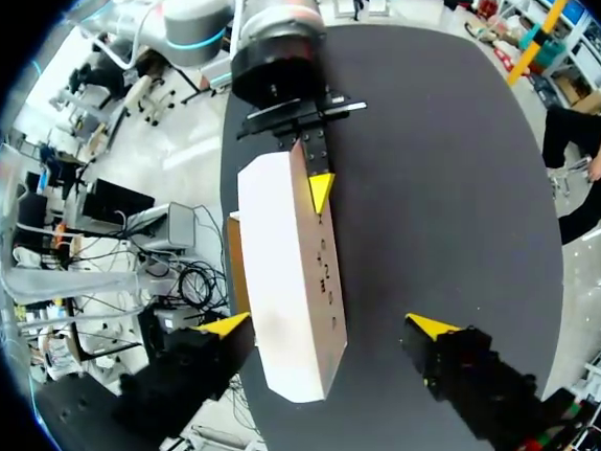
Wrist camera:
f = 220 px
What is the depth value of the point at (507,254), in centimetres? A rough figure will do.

25 centimetres.

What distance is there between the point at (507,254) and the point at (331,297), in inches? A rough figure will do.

13 inches.

